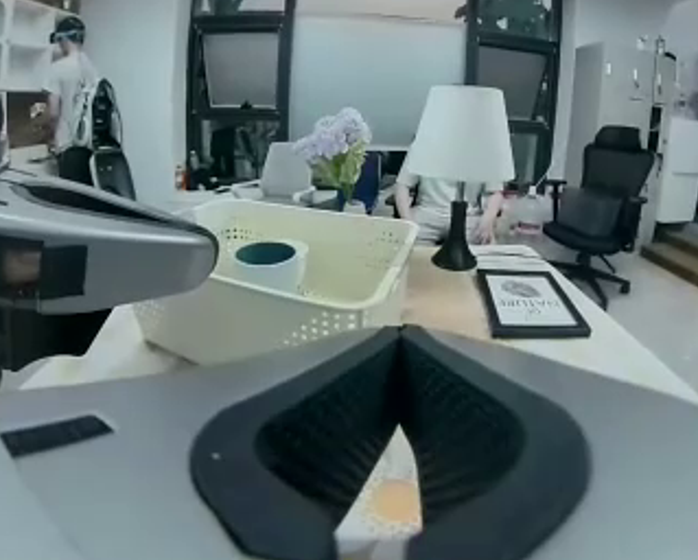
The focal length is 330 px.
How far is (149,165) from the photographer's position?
2673 millimetres

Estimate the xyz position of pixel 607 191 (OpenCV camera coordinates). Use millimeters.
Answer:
(1637, -467, 1667)

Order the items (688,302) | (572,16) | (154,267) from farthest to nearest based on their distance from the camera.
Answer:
(572,16)
(688,302)
(154,267)

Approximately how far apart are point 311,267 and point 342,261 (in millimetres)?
59

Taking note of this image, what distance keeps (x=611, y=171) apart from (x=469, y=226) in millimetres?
1172

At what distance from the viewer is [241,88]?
2.67m

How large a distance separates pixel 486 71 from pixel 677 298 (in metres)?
2.48

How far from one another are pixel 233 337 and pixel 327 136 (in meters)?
0.37

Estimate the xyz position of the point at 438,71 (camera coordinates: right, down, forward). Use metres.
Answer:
(0.765, -1.819, 2.434)

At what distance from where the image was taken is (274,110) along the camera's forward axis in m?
2.73

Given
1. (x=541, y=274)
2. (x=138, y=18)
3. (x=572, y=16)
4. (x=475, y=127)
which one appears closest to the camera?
(x=475, y=127)

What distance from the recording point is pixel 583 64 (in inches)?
74.65

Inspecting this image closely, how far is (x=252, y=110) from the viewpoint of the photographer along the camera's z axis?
2.74 m

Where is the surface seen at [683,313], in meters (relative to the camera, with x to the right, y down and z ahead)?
(2.090, 0.401, 1.563)

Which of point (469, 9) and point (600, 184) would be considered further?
point (469, 9)

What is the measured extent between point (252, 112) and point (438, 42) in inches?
72.45

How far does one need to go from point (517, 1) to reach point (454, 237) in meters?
3.07

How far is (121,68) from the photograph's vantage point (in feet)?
7.48

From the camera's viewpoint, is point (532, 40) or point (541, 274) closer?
point (541, 274)

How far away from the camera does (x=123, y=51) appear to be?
2209 mm

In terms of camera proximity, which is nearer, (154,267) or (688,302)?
(154,267)

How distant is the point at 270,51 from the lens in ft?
8.13

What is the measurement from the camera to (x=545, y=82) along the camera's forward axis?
7.819 ft
